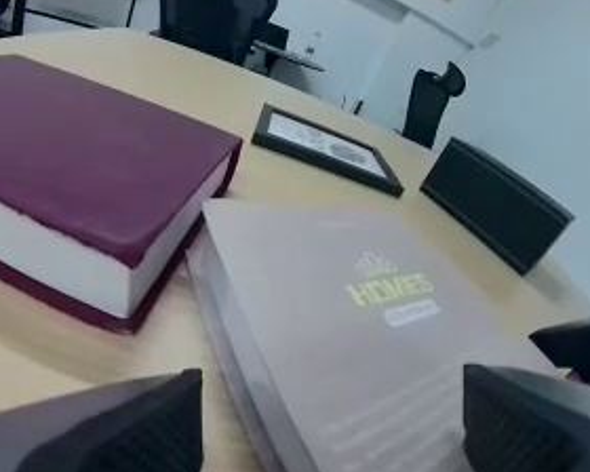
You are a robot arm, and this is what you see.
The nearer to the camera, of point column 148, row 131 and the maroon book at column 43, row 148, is the maroon book at column 43, row 148.
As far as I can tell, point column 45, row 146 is 0.13 meters from the camera.
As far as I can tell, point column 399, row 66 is 2.37 meters from the camera.
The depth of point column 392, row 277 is 0.17 meters.
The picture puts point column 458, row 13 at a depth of 2.05 meters.
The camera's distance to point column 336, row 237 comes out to 0.18 meters.
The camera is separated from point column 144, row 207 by 0.13 meters.
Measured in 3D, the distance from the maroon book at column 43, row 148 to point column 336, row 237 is 0.16 meters.
